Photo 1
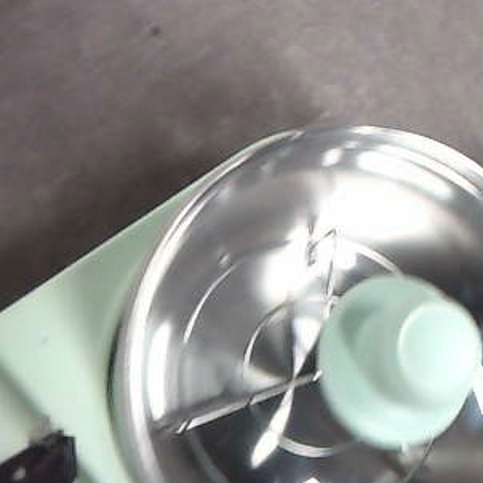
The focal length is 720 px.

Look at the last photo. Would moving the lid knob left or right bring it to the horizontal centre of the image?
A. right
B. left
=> B. left
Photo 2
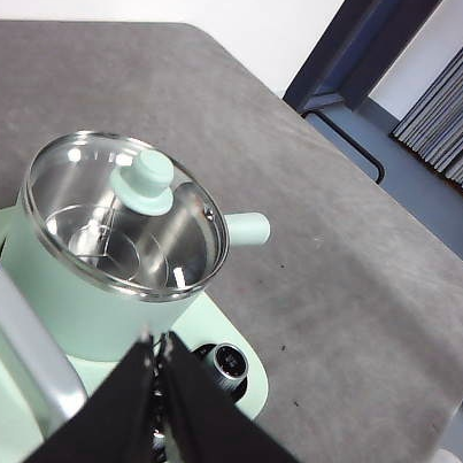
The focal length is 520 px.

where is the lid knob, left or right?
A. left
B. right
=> A. left
